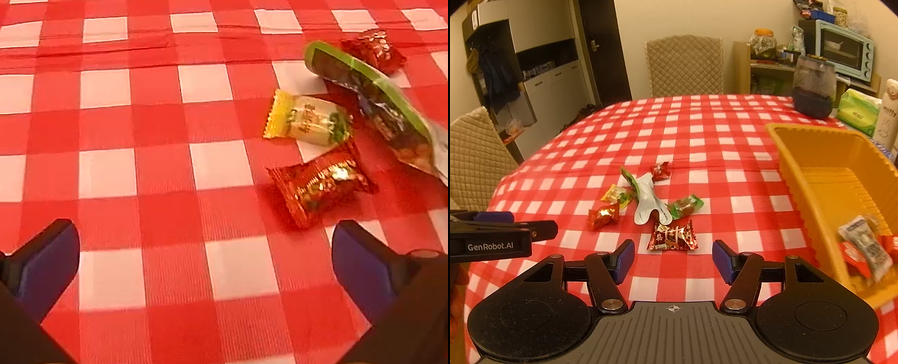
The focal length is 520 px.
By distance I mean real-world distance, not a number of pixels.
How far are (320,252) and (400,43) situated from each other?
168mm

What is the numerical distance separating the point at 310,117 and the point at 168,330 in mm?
127

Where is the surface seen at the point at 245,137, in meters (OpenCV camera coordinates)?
(0.011, -0.023, 0.263)

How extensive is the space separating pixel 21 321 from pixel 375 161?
0.216m

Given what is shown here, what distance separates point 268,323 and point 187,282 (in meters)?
0.038

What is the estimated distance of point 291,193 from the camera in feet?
0.770

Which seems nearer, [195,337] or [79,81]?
[195,337]

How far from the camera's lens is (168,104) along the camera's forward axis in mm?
274

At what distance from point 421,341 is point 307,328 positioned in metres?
0.138

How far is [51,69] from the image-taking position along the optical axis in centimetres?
28.1

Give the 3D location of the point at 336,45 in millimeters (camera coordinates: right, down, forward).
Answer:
(71, -84, 310)

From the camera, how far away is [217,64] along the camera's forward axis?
0.292m

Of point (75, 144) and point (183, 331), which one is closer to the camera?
point (183, 331)

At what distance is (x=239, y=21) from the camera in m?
0.319

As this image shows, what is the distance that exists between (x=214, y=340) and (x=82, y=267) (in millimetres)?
63

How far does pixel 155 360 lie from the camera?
0.194 m

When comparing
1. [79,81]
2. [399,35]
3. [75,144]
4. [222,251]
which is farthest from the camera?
[399,35]

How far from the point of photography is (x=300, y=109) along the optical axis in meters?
0.264

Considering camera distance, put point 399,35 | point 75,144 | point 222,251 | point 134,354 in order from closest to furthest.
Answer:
point 134,354
point 222,251
point 75,144
point 399,35

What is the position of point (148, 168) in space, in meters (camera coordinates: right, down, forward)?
(-0.036, -0.006, 0.248)

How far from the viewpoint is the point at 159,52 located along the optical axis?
296 millimetres

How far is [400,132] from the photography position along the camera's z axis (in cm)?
24.8
